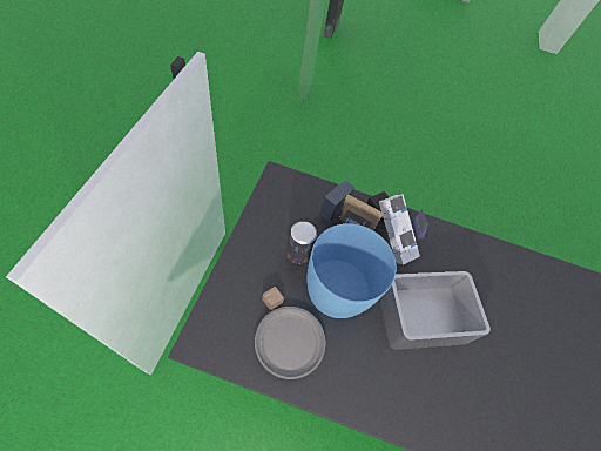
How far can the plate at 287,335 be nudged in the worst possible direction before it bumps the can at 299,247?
12.5 cm.
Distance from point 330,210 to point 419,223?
25.7 cm.
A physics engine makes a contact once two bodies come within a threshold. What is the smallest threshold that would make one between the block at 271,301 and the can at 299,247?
9.6 cm.
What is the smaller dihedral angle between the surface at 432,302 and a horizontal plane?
0°.
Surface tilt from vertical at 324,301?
4°.
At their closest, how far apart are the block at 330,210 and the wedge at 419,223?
19.4 cm.
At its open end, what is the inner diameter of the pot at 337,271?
19.1 cm.
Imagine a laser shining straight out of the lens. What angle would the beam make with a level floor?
58°.
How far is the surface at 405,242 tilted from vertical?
54°.
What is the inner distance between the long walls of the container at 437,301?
14.1 cm.
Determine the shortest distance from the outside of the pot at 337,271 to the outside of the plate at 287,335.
2.3 cm.
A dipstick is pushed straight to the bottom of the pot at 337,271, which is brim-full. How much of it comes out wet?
16.7 cm.
